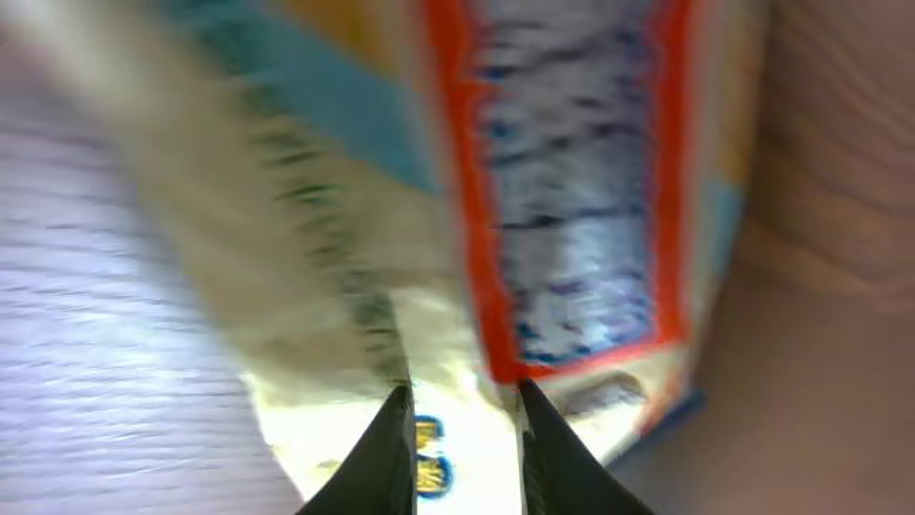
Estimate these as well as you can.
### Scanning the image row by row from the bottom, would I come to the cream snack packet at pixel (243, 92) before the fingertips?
no

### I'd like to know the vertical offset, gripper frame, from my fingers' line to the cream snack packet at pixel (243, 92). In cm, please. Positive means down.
-6.3

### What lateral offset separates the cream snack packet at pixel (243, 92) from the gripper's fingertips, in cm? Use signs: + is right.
-3.9

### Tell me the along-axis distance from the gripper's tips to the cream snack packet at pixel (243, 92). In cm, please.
1.8

